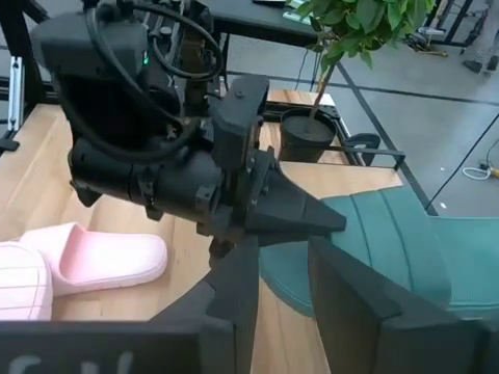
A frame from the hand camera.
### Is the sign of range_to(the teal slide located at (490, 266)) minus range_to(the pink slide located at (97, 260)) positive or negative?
negative

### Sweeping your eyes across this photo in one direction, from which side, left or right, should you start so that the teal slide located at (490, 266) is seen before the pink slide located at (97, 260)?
right

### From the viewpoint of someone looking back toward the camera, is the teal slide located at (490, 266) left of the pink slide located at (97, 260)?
yes

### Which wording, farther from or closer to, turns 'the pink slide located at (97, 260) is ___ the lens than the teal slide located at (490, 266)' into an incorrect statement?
closer to

